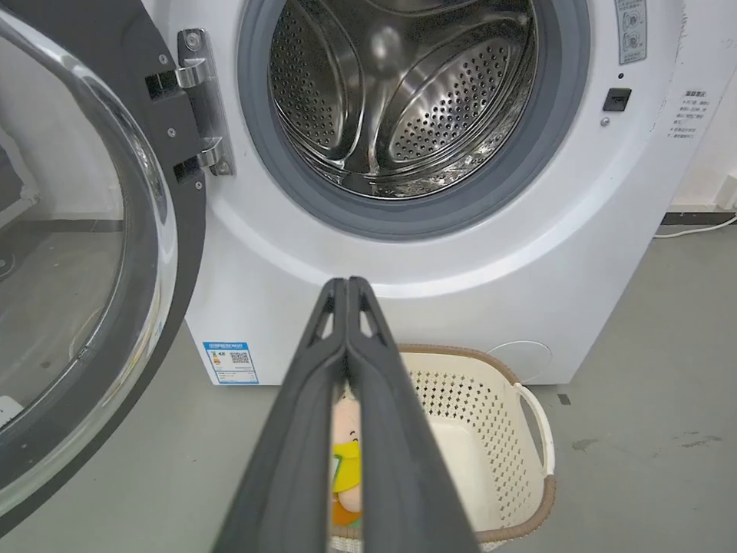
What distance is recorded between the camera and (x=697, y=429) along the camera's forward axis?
607mm

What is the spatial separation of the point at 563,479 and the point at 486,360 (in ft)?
0.710

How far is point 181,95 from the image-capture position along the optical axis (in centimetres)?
31.4

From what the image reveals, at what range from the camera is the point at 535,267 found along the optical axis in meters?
0.474

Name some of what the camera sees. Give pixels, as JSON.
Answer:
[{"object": "door", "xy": [22, 231]}]

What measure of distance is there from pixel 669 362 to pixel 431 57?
2.341 ft

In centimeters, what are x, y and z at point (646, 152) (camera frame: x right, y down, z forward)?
(28.2, -12.6, 37.9)

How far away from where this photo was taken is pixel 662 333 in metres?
0.765

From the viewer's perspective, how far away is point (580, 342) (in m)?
0.568

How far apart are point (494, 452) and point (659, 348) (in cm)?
45.0

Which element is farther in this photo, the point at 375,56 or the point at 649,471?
the point at 375,56

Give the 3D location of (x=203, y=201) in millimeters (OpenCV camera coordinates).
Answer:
(-167, -75, 370)

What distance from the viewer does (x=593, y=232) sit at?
440 mm

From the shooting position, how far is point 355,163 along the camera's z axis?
30.91 inches

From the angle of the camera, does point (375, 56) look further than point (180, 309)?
Yes

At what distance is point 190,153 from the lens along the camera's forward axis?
0.337 meters

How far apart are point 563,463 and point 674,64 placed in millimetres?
529

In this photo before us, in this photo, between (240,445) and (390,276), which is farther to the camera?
(240,445)
